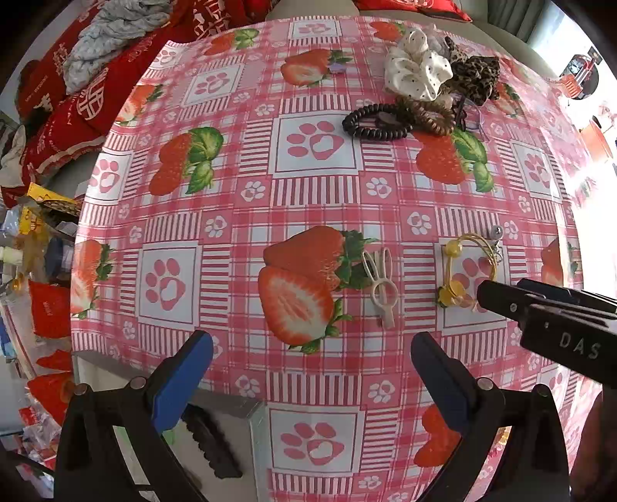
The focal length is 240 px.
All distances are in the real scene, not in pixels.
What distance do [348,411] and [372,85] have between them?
0.295m

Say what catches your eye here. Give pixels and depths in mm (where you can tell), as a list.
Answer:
- brown spiral tie (428, 114)
- cream rabbit-shaped hair clip (382, 286): 159 mm
- white tray (239, 456): 140 mm
- leopard scrunchie (476, 77)
- dark spiral hair tie (374, 122)
- yellow tie (463, 270)

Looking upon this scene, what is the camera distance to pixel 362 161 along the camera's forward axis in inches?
6.89

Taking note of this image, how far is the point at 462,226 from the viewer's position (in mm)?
160

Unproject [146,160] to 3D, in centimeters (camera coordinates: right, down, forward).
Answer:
(-18.5, -11.6, 20.1)

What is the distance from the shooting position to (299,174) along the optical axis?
0.178 metres

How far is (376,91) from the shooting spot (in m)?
0.187

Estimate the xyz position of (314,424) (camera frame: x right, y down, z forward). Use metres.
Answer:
(0.002, 0.119, 0.147)

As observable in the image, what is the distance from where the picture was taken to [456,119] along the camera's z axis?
6.78 inches

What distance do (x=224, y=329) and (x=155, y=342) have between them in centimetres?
7.5

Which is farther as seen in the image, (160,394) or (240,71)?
(240,71)

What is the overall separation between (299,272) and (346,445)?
0.138 metres

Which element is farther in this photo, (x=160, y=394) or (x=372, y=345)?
(x=372, y=345)

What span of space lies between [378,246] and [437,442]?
0.171 meters

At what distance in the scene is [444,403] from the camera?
68mm

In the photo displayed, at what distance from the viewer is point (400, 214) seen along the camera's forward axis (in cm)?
16.6

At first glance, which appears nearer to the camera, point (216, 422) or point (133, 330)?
point (216, 422)

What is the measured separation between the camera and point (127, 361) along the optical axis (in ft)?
0.550
